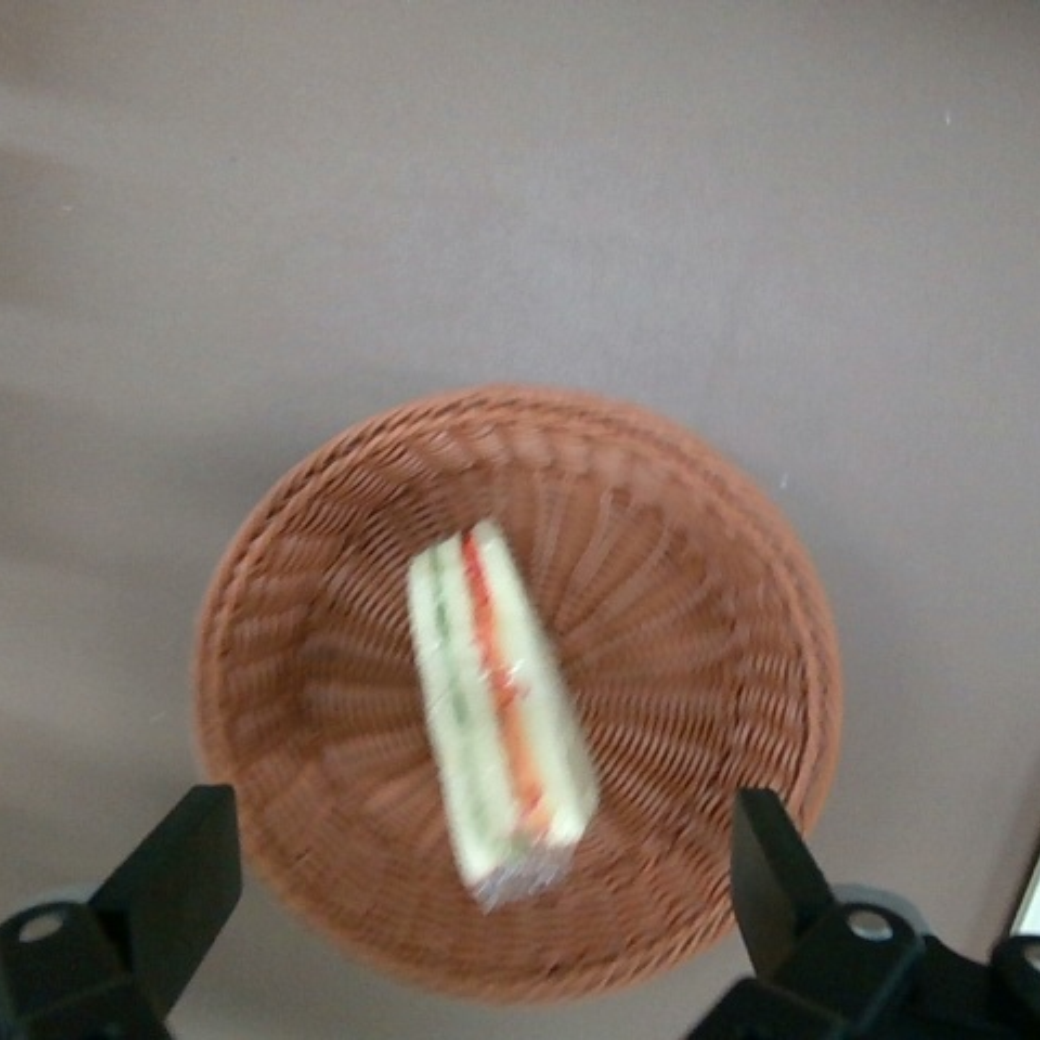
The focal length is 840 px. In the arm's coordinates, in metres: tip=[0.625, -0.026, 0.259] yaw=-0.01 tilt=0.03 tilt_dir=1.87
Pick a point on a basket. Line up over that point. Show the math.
Basket: pixel (674, 590)
Going straight down, the gripper lands at: (531, 570)
Gap right in the image: about 0.070 m
Gap up in the image: about -0.010 m
Image right, in the arm's axes = (cos(yaw), sin(yaw)) = (cos(-0.01), sin(-0.01)) = (1.000, -0.010)
Image up, in the arm's axes = (-sin(yaw), cos(yaw)) = (0.010, 1.000)
Move = gap right * image right + gap up * image up = 0.070 * (1.000, -0.010) + (-0.010) * (0.010, 1.000) = (0.070, -0.011) m
Goal = tip + move = (0.625, -0.026) + (0.070, -0.011) = (0.695, -0.037) m
Length of the move = sqrt(0.070^2 + (-0.011)^2) = 0.071 m
Already lined up (within 0.02 m)? 0.071 >= 0.02, so no
